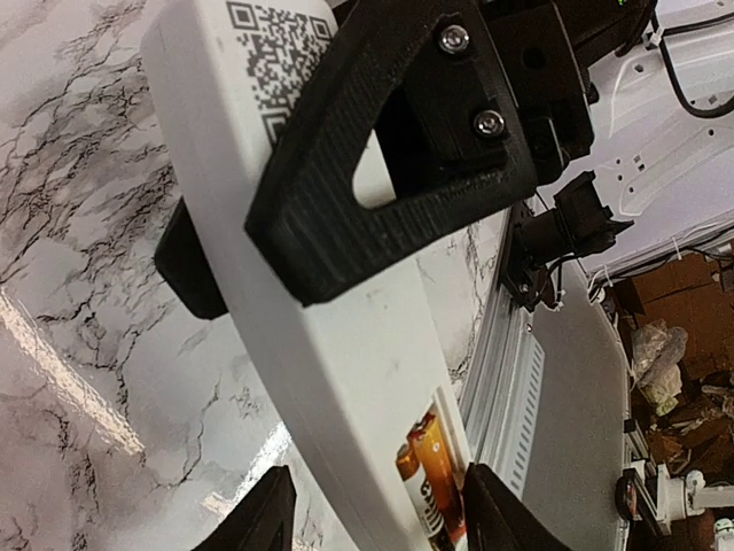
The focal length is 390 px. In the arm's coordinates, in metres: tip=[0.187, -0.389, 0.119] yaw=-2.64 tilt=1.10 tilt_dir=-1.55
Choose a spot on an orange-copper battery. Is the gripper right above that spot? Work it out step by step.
Orange-copper battery: at (427, 436)
Where the gripper would land: (378, 485)
Error right in the picture ~ -0.006 m, ignoring height (the point only appears right of the landing spot because of the viewpoint)
Error up in the picture ~ 0.011 m
Picture right, in the arm's axes = (cos(yaw), sin(yaw)) = (cos(-2.64), sin(-2.64)) = (-0.877, -0.481)
Picture up, in the arm's axes = (-sin(yaw), cos(yaw)) = (0.481, -0.877)
Move = error right * picture right + error up * picture up = -0.006 * (-0.877, -0.481) + 0.011 * (0.481, -0.877) = (0.011, -0.007) m
Goal = tip + move = (0.187, -0.389) + (0.011, -0.007) = (0.198, -0.396) m
Distance to move = sqrt(0.011**2 + (-0.007)**2) = 0.013 m
Lined up (within 0.02 m)? 0.013 < 0.02, so yes
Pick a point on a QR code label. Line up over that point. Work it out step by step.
QR code label: at (283, 43)
Where the gripper would land: (378, 485)
Error right in the picture ~ -0.062 m
Error up in the picture ~ 0.067 m
Picture right, in the arm's axes = (cos(yaw), sin(yaw)) = (cos(-2.64), sin(-2.64)) = (-0.877, -0.481)
Picture up, in the arm's axes = (-sin(yaw), cos(yaw)) = (0.481, -0.877)
Move = error right * picture right + error up * picture up = -0.062 * (-0.877, -0.481) + 0.067 * (0.481, -0.877) = (0.087, -0.029) m
Goal = tip + move = (0.187, -0.389) + (0.087, -0.029) = (0.274, -0.418) m
Distance to move = sqrt(0.087**2 + (-0.029)**2) = 0.092 m
Lined up already (within 0.02 m)? 0.092 >= 0.02, so no
